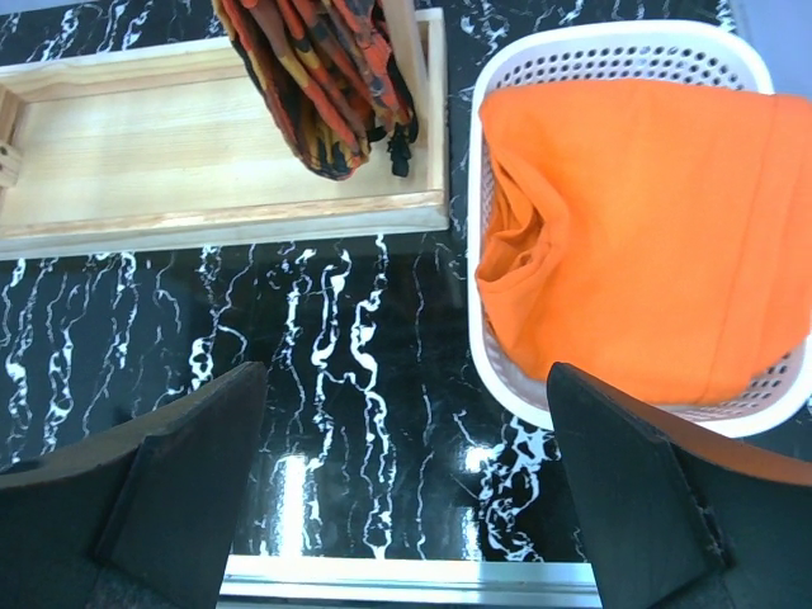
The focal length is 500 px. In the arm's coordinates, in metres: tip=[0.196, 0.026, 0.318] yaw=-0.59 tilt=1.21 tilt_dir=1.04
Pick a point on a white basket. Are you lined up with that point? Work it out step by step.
White basket: pixel (475, 320)
Spot straight below the gripper: (466, 443)
Offset right in the image ≈ 0.015 m
Offset up in the image ≈ 0.085 m
Image right, in the arm's axes = (cos(yaw), sin(yaw)) = (cos(-0.59), sin(-0.59)) = (0.831, -0.556)
Image up, in the arm's axes = (-sin(yaw), cos(yaw)) = (0.556, 0.831)
Move = offset right * image right + offset up * image up = 0.015 * (0.831, -0.556) + 0.085 * (0.556, 0.831) = (0.060, 0.062) m
Target = tip + move = (0.196, 0.026) + (0.060, 0.062) = (0.256, 0.088) m
Distance to move = sqrt(0.060^2 + 0.062^2) = 0.086 m
Lined up (within 0.02 m)? 0.086 >= 0.02, so no
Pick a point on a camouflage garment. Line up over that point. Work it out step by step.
Camouflage garment: pixel (322, 76)
Spot straight below the gripper: (466, 443)
Offset right in the image ≈ -0.071 m
Offset up in the image ≈ 0.219 m
Image right, in the arm's axes = (cos(yaw), sin(yaw)) = (cos(-0.59), sin(-0.59)) = (0.831, -0.556)
Image up, in the arm's axes = (-sin(yaw), cos(yaw)) = (0.556, 0.831)
Move = offset right * image right + offset up * image up = -0.071 * (0.831, -0.556) + 0.219 * (0.556, 0.831) = (0.063, 0.221) m
Target = tip + move = (0.196, 0.026) + (0.063, 0.221) = (0.259, 0.247) m
Distance to move = sqrt(0.063^2 + 0.221^2) = 0.230 m
Lined up before the move (within 0.02 m)? 0.230 >= 0.02, so no
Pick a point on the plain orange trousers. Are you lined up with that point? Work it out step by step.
Plain orange trousers: pixel (647, 242)
Spot straight below the gripper: (466, 443)
Offset right in the image ≈ 0.154 m
Offset up in the image ≈ 0.147 m
Image right, in the arm's axes = (cos(yaw), sin(yaw)) = (cos(-0.59), sin(-0.59)) = (0.831, -0.556)
Image up, in the arm's axes = (-sin(yaw), cos(yaw)) = (0.556, 0.831)
Move = offset right * image right + offset up * image up = 0.154 * (0.831, -0.556) + 0.147 * (0.556, 0.831) = (0.210, 0.037) m
Target = tip + move = (0.196, 0.026) + (0.210, 0.037) = (0.406, 0.063) m
Distance to move = sqrt(0.210^2 + 0.037^2) = 0.213 m
Lined up (within 0.02 m)? 0.213 >= 0.02, so no
